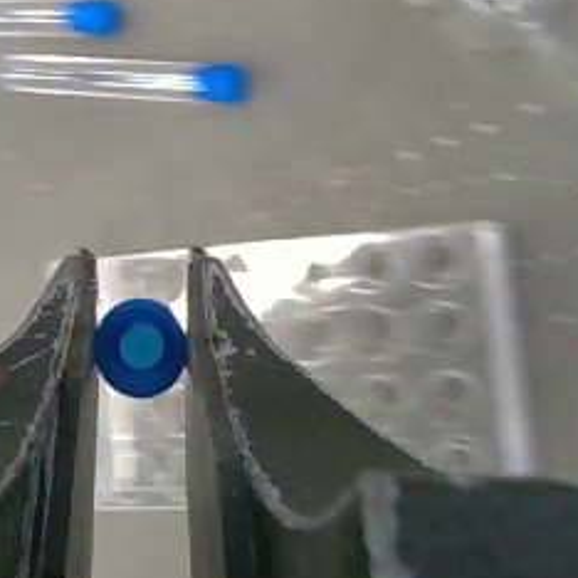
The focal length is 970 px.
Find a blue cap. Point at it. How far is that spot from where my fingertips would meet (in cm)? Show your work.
Where the fingertips would meet: at (148, 281), depth ≈ 14.9 cm
Blue cap: at (142, 344), depth ≈ 14.2 cm
Forward = object depth − fingertip depth = 14.2 − 14.9 = -0.7 cm
Right of the fingertips ≈ -0.1 cm
Down from the fingertips ≈ 0.9 cm
Straight-line distance = √(forward² + right² + down²) = √((-0.7)² + (-0.1)² + 0.9²) = 1.1 cm
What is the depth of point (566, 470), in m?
0.277
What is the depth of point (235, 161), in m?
0.320
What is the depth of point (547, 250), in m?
0.285
